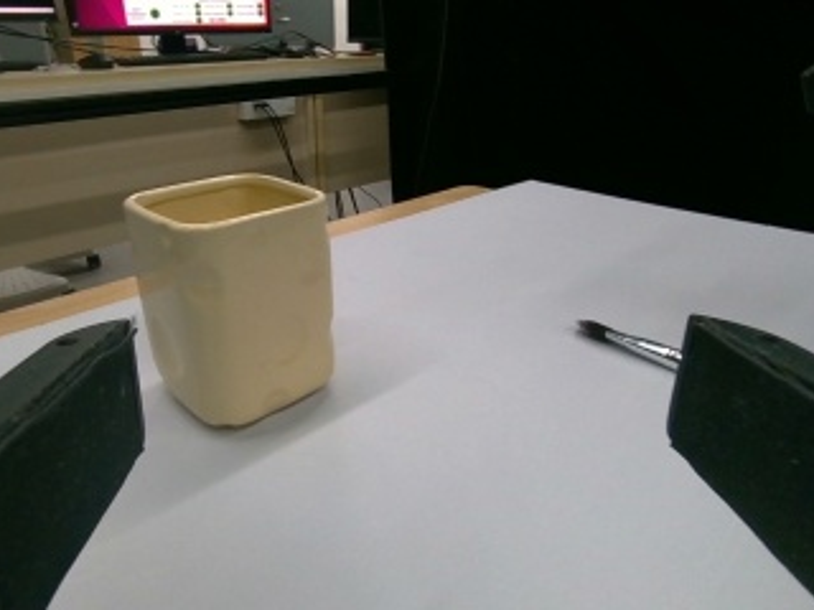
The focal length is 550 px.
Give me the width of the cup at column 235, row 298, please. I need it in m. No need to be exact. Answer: 0.10 meters
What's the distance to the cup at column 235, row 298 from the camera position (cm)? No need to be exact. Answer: 24 centimeters
